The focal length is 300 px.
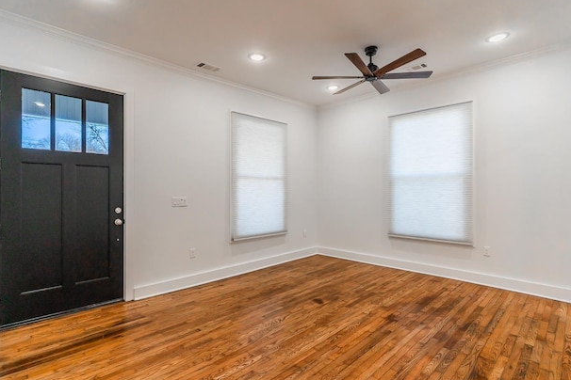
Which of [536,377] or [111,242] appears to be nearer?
[536,377]

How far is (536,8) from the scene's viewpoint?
9.08ft

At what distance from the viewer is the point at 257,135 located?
16.4 feet

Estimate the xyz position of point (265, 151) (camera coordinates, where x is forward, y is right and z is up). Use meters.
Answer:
(5.12, -0.35, 0.66)

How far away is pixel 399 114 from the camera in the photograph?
16.2 ft

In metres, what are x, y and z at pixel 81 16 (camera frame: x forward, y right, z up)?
(2.84, -1.96, 1.67)

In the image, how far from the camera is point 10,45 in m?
2.83

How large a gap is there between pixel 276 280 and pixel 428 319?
2.05 meters

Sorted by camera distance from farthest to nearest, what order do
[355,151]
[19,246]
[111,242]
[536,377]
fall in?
[355,151], [111,242], [19,246], [536,377]

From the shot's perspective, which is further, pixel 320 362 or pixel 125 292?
pixel 125 292

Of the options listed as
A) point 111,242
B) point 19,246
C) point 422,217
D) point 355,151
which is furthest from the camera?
point 355,151

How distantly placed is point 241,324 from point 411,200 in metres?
3.31

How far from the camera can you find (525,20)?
2.96 m

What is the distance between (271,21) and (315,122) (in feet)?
10.7

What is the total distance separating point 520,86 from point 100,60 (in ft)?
16.8

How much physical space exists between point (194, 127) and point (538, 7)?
3.98m

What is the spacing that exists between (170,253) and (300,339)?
7.08ft

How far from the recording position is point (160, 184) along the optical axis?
3.83 m

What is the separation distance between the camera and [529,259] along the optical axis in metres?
3.74

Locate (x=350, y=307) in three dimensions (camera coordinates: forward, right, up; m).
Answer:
(3.30, 0.73, -1.31)

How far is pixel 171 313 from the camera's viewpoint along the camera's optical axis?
3.15 metres

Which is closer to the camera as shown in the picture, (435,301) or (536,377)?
(536,377)

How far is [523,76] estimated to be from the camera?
378 cm
